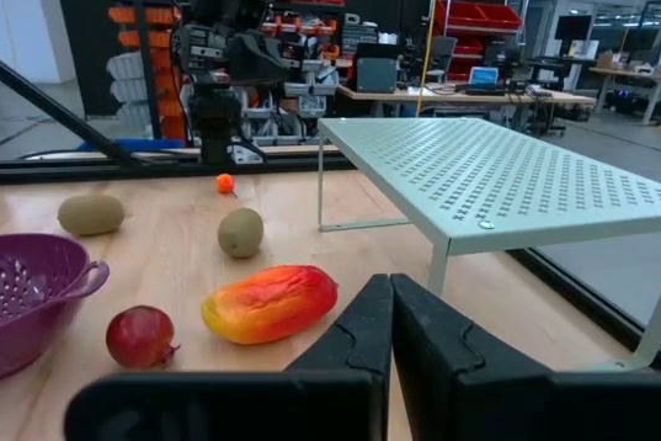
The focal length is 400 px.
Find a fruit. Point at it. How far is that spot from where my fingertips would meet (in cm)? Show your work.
Where the fingertips would meet: pixel (388, 287), depth ≈ 10.9 cm
Fruit: pixel (257, 311), depth ≈ 33.5 cm
Ahead = object depth − fingertip depth = 33.5 − 10.9 = 22.6 cm
Right of the fingertips ≈ -8.8 cm
Down from the fingertips ≈ 5.8 cm
Straight-line distance = √(ahead² + right² + down²) = √(22.6² + (-8.8)² + 5.8²) = 24.9 cm
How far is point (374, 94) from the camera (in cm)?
242.6
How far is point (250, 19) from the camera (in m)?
0.550
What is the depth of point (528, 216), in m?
0.256
